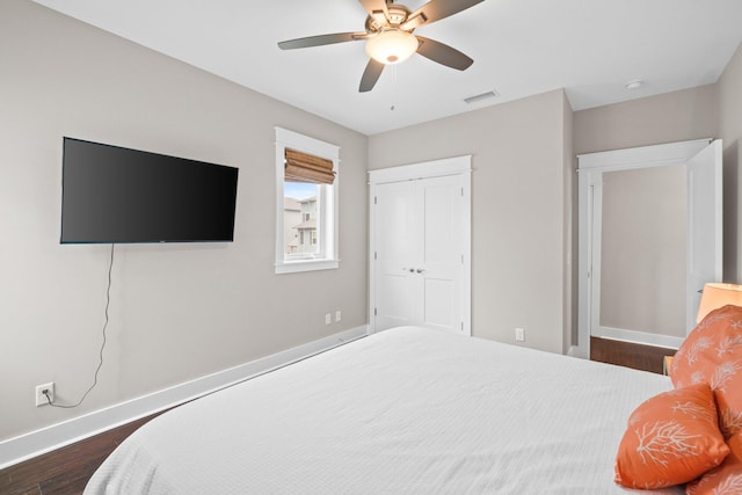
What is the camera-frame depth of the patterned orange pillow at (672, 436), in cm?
85.1
